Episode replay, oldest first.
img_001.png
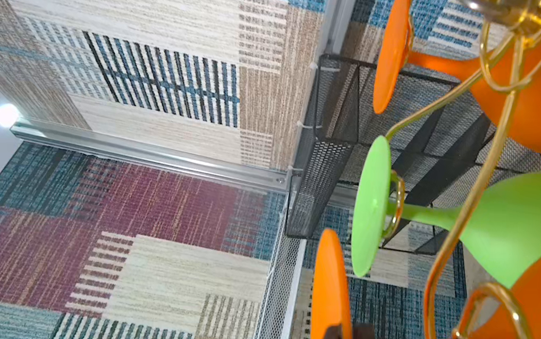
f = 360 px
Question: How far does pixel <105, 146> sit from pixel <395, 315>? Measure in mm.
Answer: 676

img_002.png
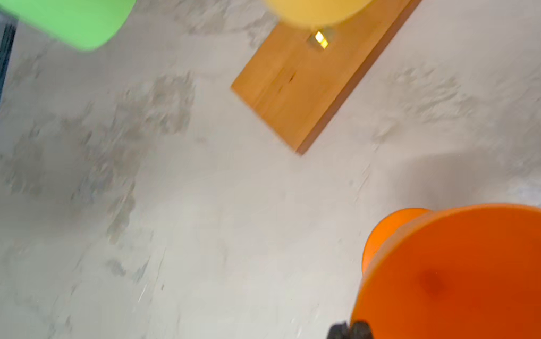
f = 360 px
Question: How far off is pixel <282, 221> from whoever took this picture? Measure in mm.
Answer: 386

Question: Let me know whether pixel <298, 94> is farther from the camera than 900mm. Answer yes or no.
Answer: No.

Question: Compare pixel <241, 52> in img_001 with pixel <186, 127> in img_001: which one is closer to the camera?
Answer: pixel <241, 52> in img_001

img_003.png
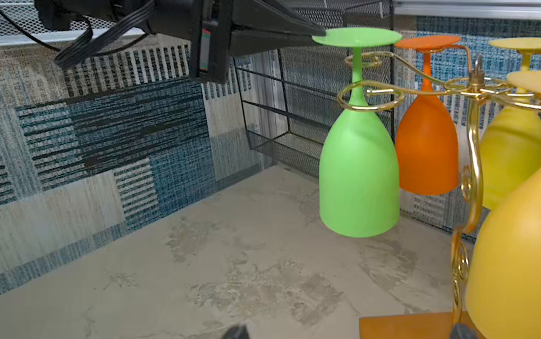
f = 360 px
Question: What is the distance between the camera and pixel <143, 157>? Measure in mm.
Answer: 827

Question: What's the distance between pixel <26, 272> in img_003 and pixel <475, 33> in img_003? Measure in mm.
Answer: 865

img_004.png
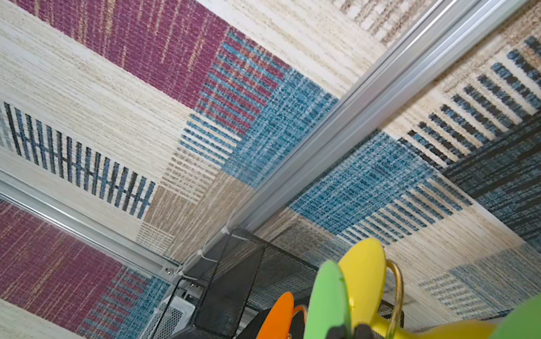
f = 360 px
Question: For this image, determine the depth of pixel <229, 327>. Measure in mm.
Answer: 458

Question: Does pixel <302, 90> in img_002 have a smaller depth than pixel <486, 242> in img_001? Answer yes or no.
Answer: No.

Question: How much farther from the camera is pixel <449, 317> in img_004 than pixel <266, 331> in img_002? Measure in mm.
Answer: 189

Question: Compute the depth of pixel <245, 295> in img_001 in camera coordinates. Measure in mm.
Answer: 727

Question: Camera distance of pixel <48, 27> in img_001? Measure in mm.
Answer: 577

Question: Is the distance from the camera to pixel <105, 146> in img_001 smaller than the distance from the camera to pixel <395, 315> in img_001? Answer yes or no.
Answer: No.

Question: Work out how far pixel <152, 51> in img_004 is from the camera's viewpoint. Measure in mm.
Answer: 384

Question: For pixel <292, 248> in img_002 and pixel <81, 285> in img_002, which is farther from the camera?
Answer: pixel <81, 285> in img_002

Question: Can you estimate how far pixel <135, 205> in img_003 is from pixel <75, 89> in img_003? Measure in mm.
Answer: 247

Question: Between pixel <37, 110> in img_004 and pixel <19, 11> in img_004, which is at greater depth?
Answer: pixel <37, 110> in img_004

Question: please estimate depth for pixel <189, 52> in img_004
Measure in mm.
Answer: 367

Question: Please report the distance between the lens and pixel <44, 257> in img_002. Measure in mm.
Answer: 570

